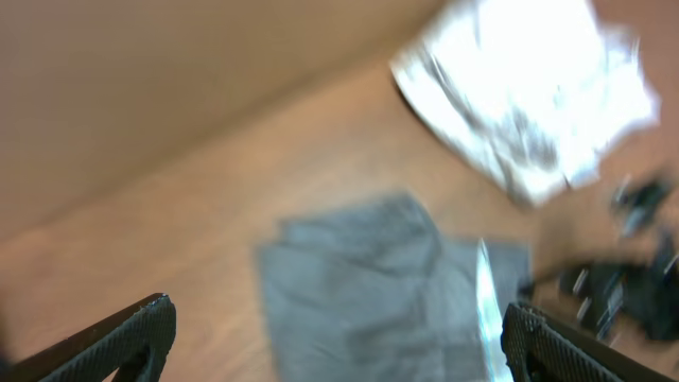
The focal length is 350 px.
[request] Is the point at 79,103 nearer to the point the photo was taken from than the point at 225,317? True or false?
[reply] true
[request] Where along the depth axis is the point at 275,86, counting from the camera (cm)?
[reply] 49.9 cm
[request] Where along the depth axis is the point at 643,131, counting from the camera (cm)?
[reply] 50.2 cm
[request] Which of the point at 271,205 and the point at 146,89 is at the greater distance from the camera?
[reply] the point at 271,205
